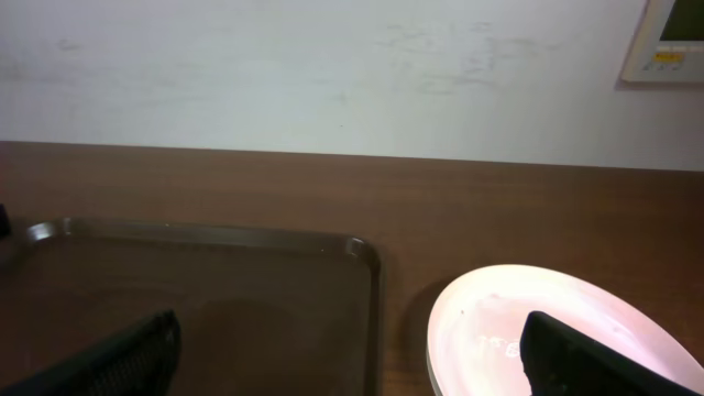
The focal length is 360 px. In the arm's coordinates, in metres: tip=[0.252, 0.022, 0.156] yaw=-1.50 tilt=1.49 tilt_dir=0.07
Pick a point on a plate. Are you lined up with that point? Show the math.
Plate: at (482, 307)
Spot straight below the gripper: below the image
Gap right in the image ≈ 0.114 m
Gap up in the image ≈ 0.158 m
Image right, in the arm's axes = (cos(yaw), sin(yaw)) = (cos(-1.50), sin(-1.50)) = (0.071, -0.997)
Image up, in the arm's axes = (-sin(yaw), cos(yaw)) = (0.997, 0.071)
Move = gap right × image right + gap up × image up = 0.114 × (0.071, -0.997) + 0.158 × (0.997, 0.071) = (0.166, -0.102) m
Goal = tip + move = (0.252, 0.022) + (0.166, -0.102) = (0.418, -0.080) m
Distance to move = √(0.166² + (-0.102)²) = 0.195 m
Lined up (within 0.02 m)? 0.195 ≥ 0.02, so no
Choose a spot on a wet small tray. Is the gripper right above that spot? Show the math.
Wet small tray: at (270, 292)
Spot straight below the gripper: below the image
Gap right in the image ≈ -0.077 m
Gap up in the image ≈ 0.185 m
Image right, in the arm's axes = (cos(yaw), sin(yaw)) = (cos(-1.50), sin(-1.50)) = (0.071, -0.997)
Image up, in the arm's axes = (-sin(yaw), cos(yaw)) = (0.997, 0.071)
Move = gap right × image right + gap up × image up = -0.077 × (0.071, -0.997) + 0.185 × (0.997, 0.071) = (0.179, 0.090) m
Goal = tip + move = (0.252, 0.022) + (0.179, 0.090) = (0.431, 0.112) m
Distance to move = √(0.179² + 0.090²) = 0.200 m
Lined up (within 0.02 m)? 0.200 ≥ 0.02, so no
